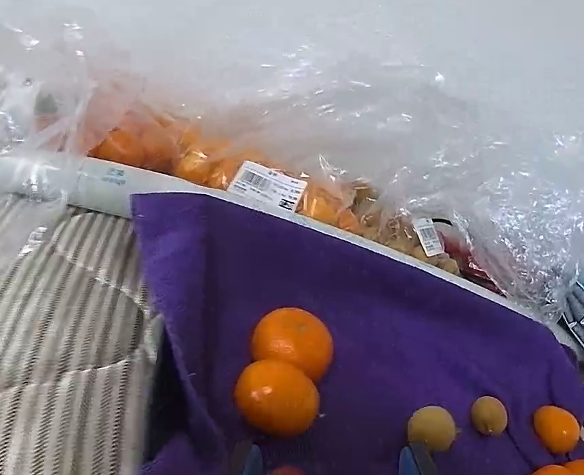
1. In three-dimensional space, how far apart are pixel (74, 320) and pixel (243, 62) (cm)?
Roughly 27.9 cm in a straight line.
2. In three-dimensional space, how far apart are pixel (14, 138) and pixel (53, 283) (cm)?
Roughly 9.1 cm in a straight line.
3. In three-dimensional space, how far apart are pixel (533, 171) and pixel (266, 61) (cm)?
Roughly 28.3 cm in a straight line.
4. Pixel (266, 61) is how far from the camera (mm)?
370 mm.
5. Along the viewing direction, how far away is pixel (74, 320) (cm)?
Around 18.7 cm.
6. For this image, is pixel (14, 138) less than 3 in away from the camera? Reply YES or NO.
NO
